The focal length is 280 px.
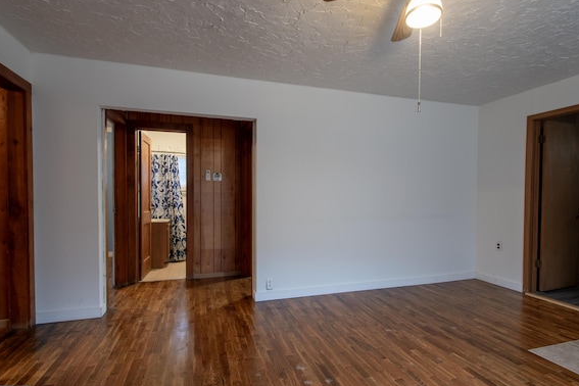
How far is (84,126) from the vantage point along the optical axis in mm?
2809

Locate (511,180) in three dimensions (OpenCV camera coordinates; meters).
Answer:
(2.98, -0.17, 3.81)

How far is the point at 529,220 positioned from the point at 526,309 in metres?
1.16

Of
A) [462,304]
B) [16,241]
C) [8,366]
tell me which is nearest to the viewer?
[8,366]

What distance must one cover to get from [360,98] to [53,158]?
136 inches

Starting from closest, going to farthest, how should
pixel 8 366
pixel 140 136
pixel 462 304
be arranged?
pixel 8 366
pixel 462 304
pixel 140 136

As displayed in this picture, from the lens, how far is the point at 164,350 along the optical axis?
2.30 metres

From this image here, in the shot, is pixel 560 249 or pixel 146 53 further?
pixel 560 249

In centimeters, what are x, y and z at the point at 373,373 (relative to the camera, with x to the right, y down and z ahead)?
(59, 128, 203)

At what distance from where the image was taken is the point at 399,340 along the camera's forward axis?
8.08 feet

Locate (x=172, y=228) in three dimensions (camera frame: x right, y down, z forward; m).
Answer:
(-2.23, 0.67, 5.43)

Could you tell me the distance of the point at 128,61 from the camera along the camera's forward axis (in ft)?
9.25

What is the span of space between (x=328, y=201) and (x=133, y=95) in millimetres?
2455

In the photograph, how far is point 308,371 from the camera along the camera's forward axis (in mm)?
2056

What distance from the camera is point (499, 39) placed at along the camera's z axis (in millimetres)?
2312

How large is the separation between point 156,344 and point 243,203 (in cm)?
239

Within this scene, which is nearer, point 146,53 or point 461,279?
point 146,53

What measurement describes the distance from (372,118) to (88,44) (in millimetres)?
3127

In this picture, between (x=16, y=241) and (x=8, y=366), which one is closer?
(x=8, y=366)

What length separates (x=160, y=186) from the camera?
5.49 meters

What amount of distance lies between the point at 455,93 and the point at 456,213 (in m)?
1.70

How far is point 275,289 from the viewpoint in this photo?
11.1 feet

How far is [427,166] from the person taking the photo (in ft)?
13.1
